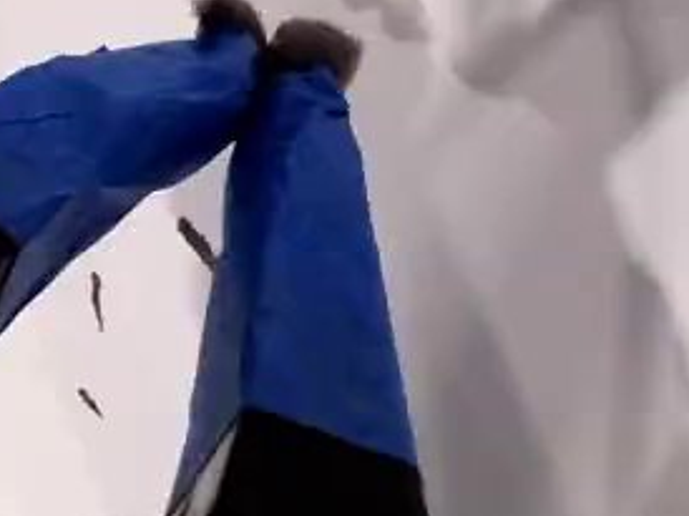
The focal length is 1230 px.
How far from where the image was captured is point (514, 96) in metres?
0.141

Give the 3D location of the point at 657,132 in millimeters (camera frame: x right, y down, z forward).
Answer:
(32, -13, 131)

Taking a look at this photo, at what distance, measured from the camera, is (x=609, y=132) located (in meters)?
0.135

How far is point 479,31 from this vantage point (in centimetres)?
14.1

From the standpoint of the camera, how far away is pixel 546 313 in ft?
0.483

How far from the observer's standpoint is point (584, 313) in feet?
0.472

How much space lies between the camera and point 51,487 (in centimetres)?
22.2

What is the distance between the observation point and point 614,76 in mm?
132

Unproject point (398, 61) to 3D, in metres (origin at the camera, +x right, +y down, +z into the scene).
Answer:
(0.007, -0.024, 0.149)

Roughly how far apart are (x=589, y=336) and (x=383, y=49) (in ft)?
0.137

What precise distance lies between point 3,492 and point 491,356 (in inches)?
4.65

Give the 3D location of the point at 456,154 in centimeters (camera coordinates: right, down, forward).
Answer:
(1.3, -1.2, 14.8)

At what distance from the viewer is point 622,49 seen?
5.15 inches

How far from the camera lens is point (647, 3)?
12.7 cm

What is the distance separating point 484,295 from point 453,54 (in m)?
0.030
